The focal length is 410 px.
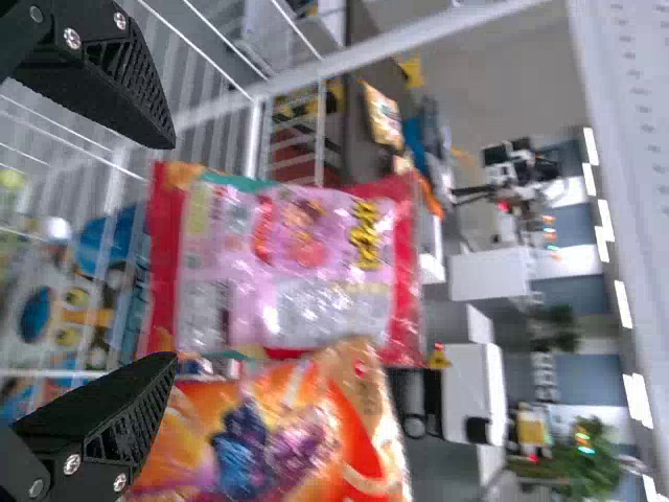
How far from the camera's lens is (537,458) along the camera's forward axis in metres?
6.500

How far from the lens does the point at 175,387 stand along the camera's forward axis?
0.308 meters

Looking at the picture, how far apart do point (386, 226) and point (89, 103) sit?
0.881 ft

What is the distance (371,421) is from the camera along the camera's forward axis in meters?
0.319

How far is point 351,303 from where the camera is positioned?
13.68 inches

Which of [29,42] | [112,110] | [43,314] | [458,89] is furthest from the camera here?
[458,89]

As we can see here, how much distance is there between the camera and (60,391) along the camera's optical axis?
367 millimetres

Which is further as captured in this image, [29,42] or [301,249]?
[301,249]

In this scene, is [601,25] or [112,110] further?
[601,25]

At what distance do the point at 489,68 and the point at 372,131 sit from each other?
2.960 feet

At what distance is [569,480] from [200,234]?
7913 mm

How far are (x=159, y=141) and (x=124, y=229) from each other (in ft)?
1.062

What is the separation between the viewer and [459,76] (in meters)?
1.912

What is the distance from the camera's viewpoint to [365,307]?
0.351 meters

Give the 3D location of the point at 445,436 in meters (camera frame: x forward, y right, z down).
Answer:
(2.991, 0.778, 1.377)

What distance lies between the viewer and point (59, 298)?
0.406 m

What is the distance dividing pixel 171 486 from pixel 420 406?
3221 mm

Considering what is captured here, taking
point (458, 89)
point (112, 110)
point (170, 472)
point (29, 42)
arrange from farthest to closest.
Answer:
1. point (458, 89)
2. point (170, 472)
3. point (112, 110)
4. point (29, 42)

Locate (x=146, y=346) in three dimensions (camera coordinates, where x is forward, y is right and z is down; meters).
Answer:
(0.332, -0.156, 0.080)

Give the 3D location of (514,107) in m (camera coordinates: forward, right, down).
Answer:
(2.063, 0.884, -0.714)

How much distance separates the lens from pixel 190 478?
0.938 feet

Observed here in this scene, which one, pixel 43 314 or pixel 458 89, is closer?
pixel 43 314

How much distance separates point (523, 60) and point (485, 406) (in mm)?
2241
